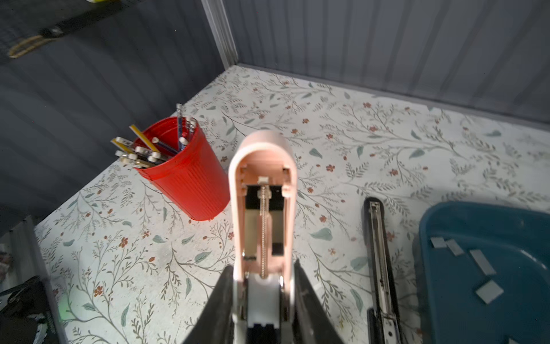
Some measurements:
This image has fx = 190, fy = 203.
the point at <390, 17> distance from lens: 39.3 cm
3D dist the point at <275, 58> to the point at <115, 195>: 59.2 cm
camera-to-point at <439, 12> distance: 34.7 cm
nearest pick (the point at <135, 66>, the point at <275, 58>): the point at <135, 66>
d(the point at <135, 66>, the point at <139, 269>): 49.3 cm
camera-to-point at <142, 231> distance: 38.3 cm
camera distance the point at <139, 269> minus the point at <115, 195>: -11.7 cm
